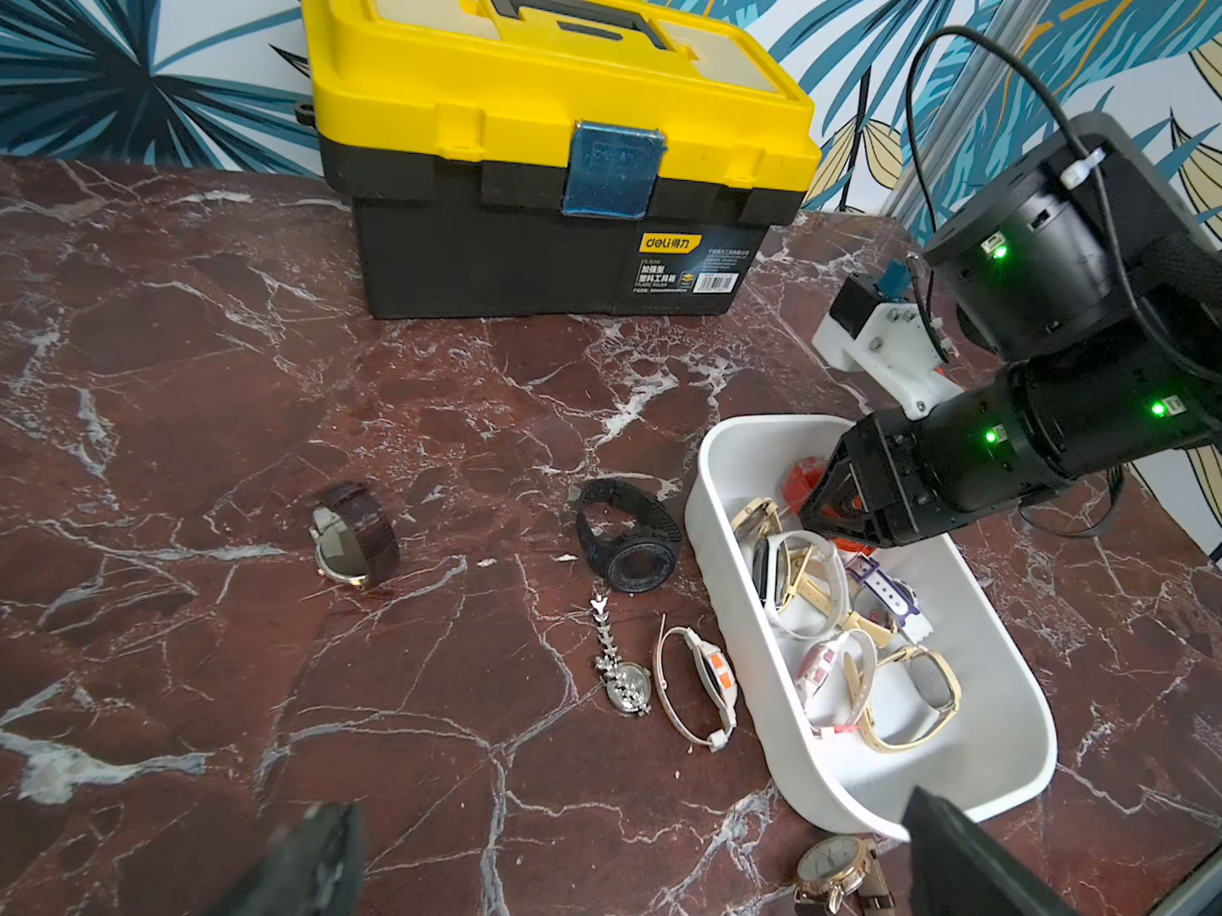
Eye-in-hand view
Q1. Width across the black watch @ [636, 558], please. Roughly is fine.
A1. Roughly 8 centimetres

